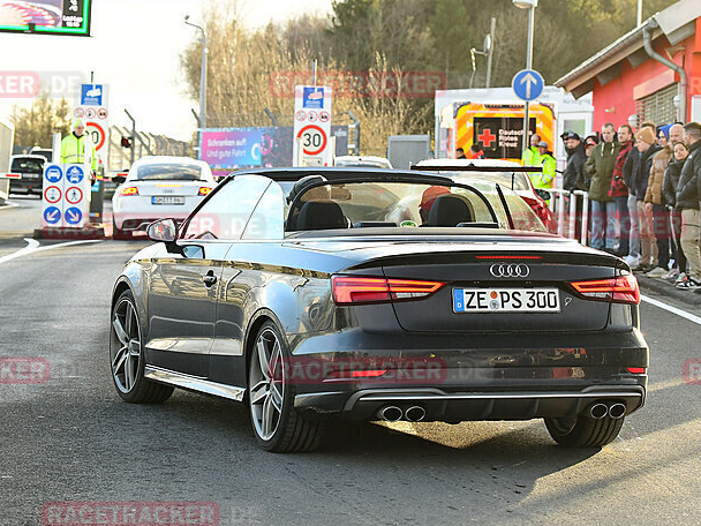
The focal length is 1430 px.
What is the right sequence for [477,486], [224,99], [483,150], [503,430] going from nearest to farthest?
1. [477,486]
2. [503,430]
3. [483,150]
4. [224,99]

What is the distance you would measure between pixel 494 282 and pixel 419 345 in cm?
45

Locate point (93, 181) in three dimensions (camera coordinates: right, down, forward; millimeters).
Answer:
(-5725, -1815, 32127)

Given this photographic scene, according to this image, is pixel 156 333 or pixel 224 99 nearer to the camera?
pixel 156 333

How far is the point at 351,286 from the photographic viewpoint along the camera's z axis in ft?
20.7

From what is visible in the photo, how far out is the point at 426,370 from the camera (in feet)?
20.6

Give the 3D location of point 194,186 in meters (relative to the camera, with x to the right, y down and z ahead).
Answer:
(-2.80, -1.37, 25.73)

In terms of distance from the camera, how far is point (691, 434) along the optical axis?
766 cm

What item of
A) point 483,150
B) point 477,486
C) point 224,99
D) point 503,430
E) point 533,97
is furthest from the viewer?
point 224,99

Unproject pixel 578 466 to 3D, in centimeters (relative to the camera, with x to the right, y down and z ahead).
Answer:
(106, 95, 667)

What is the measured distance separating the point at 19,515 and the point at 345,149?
5448 centimetres

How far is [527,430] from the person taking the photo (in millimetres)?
7713

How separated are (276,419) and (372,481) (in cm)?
81

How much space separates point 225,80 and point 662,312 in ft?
208

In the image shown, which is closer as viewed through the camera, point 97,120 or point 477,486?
point 477,486

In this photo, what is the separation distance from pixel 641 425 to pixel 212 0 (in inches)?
2829

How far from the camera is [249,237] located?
295 inches

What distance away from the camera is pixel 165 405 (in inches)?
337

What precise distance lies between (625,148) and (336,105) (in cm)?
4702

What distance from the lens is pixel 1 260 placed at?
21042 millimetres

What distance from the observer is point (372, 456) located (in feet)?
22.5

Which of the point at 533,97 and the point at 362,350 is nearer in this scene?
the point at 362,350

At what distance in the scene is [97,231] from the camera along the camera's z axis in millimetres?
28821
